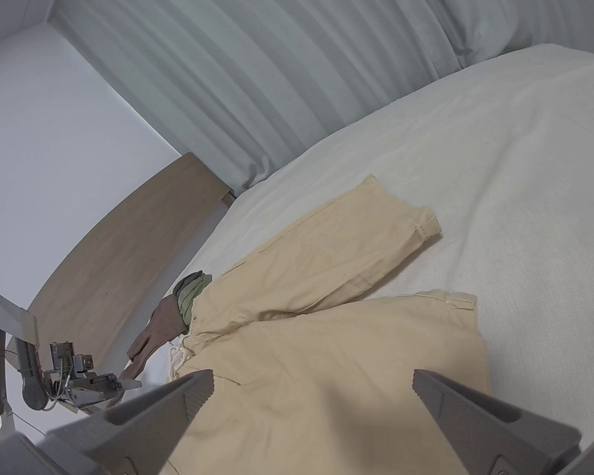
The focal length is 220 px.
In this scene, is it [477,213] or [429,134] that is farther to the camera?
[429,134]

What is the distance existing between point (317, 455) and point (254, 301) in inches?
7.05

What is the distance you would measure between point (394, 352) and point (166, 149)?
5.394ft

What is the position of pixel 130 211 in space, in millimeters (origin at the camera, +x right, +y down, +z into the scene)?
(-861, -156, 967)

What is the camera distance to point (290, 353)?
190 millimetres

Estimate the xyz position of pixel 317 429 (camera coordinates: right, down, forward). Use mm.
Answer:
(14, 150, 129)

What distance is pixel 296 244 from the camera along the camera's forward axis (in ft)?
1.144

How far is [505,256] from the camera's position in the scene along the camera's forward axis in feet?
0.407

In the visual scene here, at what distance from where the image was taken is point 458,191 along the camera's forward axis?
0.698 feet

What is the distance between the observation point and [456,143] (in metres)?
0.289

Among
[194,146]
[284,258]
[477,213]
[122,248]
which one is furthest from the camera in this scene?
[194,146]

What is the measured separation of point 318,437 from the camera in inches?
4.86

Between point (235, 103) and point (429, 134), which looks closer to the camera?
point (429, 134)

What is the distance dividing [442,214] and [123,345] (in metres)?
1.159

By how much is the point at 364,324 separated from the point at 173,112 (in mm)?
1537

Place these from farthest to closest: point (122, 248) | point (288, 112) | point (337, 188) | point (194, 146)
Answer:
point (194, 146) > point (288, 112) > point (122, 248) > point (337, 188)

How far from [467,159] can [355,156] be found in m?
0.343

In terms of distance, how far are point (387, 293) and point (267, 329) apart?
13.2 centimetres

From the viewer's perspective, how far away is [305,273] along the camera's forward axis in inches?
10.85

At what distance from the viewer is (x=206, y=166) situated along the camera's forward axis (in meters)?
1.388

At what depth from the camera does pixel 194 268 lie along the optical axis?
2.747 feet

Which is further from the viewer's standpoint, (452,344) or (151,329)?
(151,329)

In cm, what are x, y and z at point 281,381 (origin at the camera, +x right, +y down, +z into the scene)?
(-1.7, 14.4, 18.8)
